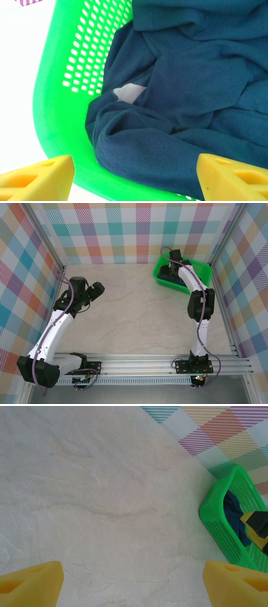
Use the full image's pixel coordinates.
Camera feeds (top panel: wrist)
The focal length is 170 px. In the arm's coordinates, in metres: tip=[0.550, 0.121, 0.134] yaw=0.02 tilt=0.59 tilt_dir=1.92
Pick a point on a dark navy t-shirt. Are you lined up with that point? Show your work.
Dark navy t-shirt: at (184, 84)
Where the gripper would land: (141, 154)
Error right in the picture ≈ 0.035 m
Error up in the picture ≈ 0.057 m
Picture right, in the arm's axes = (cos(yaw), sin(yaw)) = (cos(0.02), sin(0.02)) = (1.000, 0.020)
Picture up, in the arm's axes = (-sin(yaw), cos(yaw)) = (-0.020, 1.000)
Move = error right × picture right + error up × picture up = 0.035 × (1.000, 0.020) + 0.057 × (-0.020, 1.000) = (0.034, 0.058) m
Target = tip + move = (0.550, 0.121) + (0.034, 0.058) = (0.584, 0.179) m
Distance to move = √(0.034² + 0.058²) = 0.067 m
Lined up (within 0.02 m)? 0.067 ≥ 0.02, so no
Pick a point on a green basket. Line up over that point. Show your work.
Green basket: at (54, 109)
Where the gripper would land: (141, 154)
Error right in the picture ≈ -0.074 m
Error up in the picture ≈ 0.033 m
Picture right, in the arm's axes = (cos(yaw), sin(yaw)) = (cos(0.02), sin(0.02)) = (1.000, 0.020)
Picture up, in the arm's axes = (-sin(yaw), cos(yaw)) = (-0.020, 1.000)
Move = error right × picture right + error up × picture up = -0.074 × (1.000, 0.020) + 0.033 × (-0.020, 1.000) = (-0.075, 0.032) m
Target = tip + move = (0.550, 0.121) + (-0.075, 0.032) = (0.475, 0.153) m
Distance to move = √((-0.075)² + 0.032²) = 0.082 m
Lined up already (within 0.02 m)? 0.082 ≥ 0.02, so no
